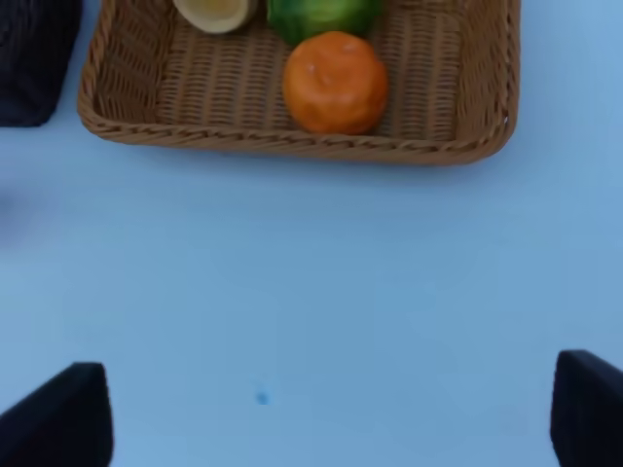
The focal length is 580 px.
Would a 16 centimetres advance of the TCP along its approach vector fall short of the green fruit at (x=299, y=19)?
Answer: Yes.
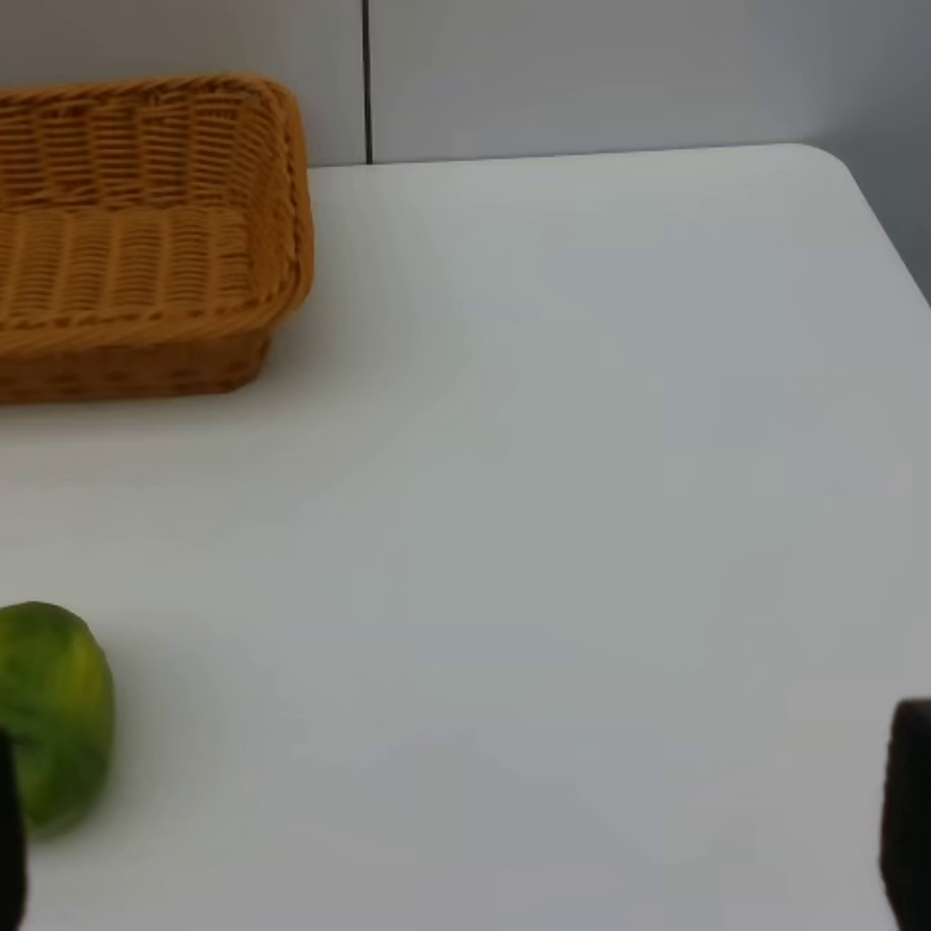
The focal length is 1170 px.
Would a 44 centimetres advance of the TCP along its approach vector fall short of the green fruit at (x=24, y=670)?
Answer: No.
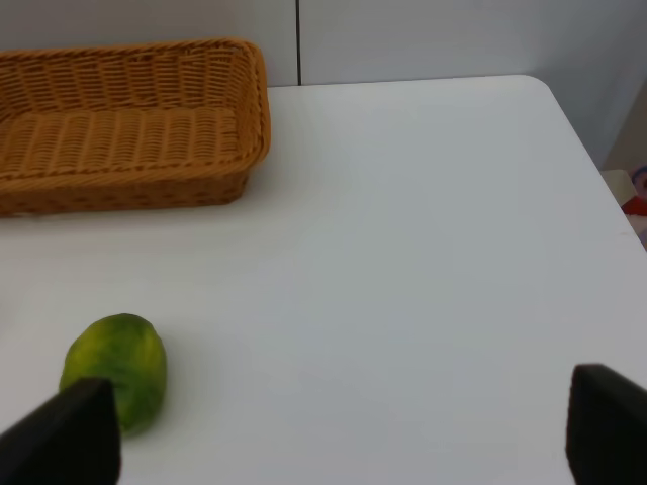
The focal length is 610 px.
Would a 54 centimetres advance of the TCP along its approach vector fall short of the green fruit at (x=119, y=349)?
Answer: No.
